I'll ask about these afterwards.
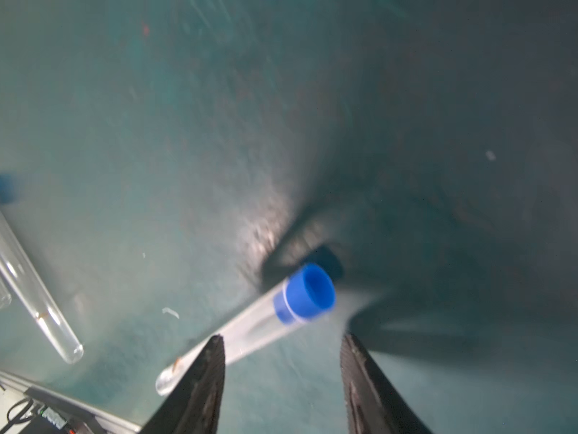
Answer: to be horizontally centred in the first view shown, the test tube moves right.
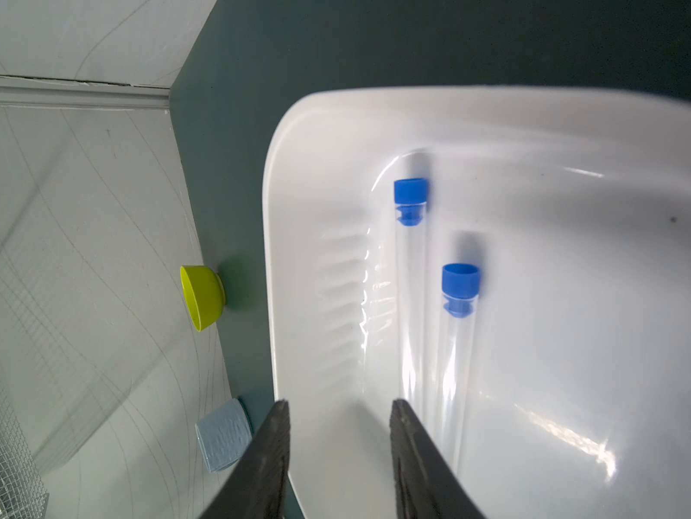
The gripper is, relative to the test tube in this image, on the left.
